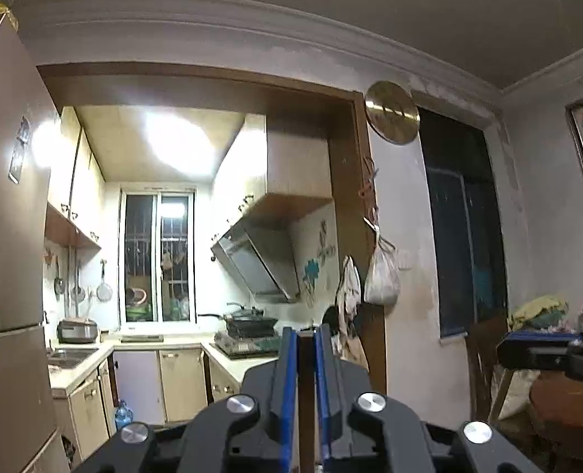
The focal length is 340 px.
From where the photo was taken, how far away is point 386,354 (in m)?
1.37

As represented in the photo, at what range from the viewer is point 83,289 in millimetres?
2776

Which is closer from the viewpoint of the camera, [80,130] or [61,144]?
[61,144]

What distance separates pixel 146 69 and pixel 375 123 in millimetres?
1090

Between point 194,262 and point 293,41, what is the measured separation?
96.34 inches

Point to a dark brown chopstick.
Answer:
(306, 443)

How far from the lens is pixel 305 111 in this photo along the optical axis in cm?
164.4

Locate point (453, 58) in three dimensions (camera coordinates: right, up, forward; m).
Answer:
(1.004, 1.147, 1.770)

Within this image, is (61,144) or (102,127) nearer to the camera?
(61,144)

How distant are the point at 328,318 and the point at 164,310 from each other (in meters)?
2.30

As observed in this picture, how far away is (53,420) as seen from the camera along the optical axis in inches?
29.51

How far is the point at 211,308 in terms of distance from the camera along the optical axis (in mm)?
3274

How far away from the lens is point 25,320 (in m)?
0.71

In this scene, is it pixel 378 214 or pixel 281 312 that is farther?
pixel 281 312

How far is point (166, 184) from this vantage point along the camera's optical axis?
3.33 m

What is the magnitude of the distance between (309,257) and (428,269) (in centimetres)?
76.6

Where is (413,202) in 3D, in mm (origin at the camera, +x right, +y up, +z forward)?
(592, 173, 1586)

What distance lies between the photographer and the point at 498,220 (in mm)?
2035
